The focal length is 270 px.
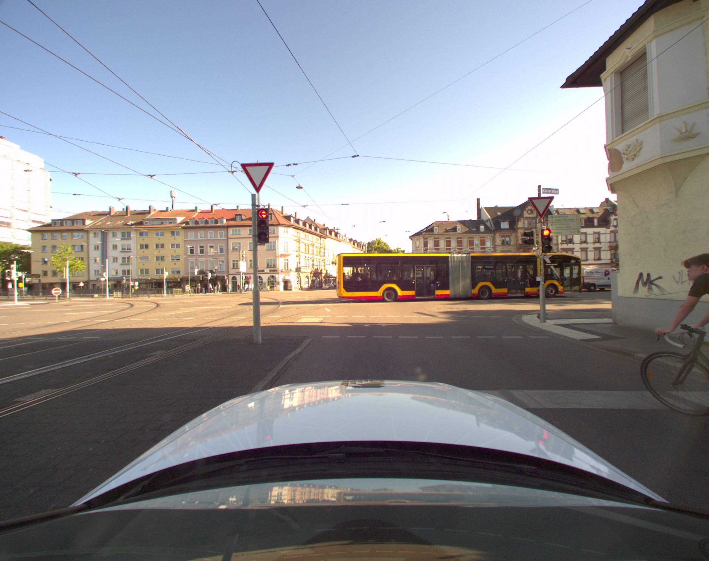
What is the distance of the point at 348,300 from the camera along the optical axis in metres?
18.9

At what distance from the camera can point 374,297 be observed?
677 inches

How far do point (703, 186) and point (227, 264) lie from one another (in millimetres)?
63786

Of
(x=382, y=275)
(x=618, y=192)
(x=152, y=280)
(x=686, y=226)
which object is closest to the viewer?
(x=686, y=226)

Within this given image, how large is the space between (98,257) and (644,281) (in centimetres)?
8344

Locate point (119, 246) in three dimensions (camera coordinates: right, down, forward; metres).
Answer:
(-52.99, -7.12, 58.60)

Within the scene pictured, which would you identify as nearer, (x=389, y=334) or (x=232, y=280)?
(x=389, y=334)

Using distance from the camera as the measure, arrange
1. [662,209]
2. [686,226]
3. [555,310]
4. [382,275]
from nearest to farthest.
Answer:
[686,226]
[662,209]
[555,310]
[382,275]

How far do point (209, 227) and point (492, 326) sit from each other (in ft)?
207

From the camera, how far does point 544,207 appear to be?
8989 millimetres

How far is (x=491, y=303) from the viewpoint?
15.3 m

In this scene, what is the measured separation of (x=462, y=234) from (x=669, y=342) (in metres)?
58.4

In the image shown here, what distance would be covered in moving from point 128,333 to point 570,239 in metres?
78.8

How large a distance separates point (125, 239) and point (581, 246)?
325 ft

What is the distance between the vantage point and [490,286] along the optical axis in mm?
18307

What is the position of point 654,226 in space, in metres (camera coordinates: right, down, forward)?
(7.35, -1.28, 6.60)

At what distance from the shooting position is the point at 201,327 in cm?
856

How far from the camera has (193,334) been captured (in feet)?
24.9

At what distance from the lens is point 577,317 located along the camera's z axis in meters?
9.25

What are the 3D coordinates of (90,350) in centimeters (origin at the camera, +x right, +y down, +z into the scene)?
(-585, 154, 578)

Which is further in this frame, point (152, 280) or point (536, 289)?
point (152, 280)

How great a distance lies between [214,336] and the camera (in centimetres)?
715

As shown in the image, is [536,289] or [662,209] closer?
[662,209]
